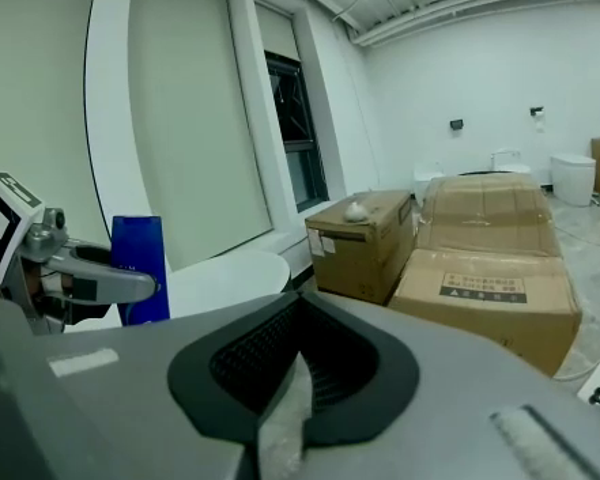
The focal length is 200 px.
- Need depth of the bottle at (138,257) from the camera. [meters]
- about 0.18 meters
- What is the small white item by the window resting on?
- A cardboard box.
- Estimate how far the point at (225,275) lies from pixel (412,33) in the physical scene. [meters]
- about 3.36 meters
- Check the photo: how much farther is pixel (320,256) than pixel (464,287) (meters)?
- about 0.72 meters
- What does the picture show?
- A wrist-camera view over a grey gripper with black jaws, with a blue container, another robot gripper, cardboard boxes and a window in a white-walled room.
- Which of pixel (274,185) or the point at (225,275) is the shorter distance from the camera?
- the point at (225,275)
